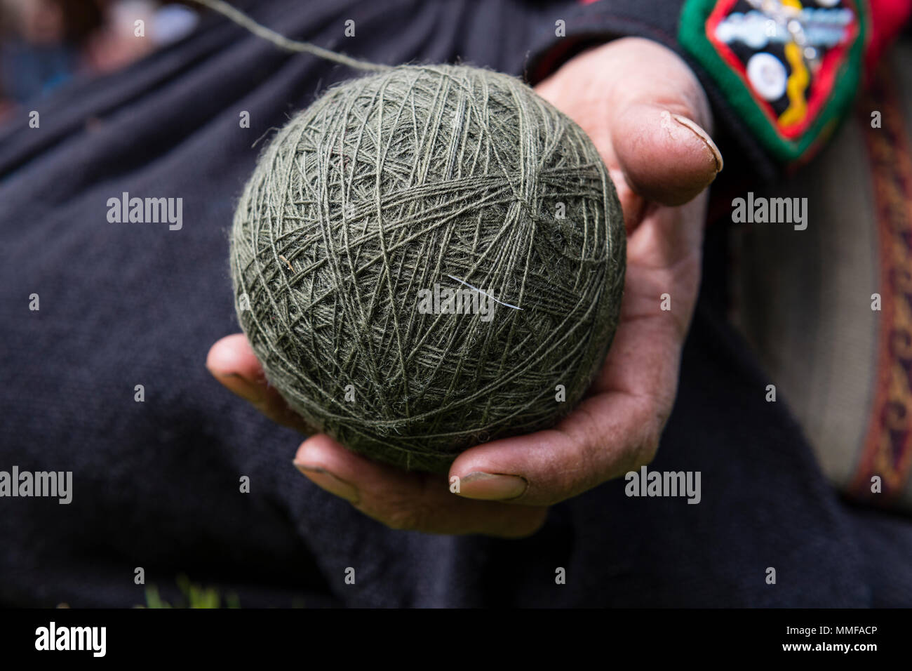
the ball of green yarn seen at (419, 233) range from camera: 9 inches
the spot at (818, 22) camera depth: 12 inches
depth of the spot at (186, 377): 12 inches
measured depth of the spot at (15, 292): 12 inches
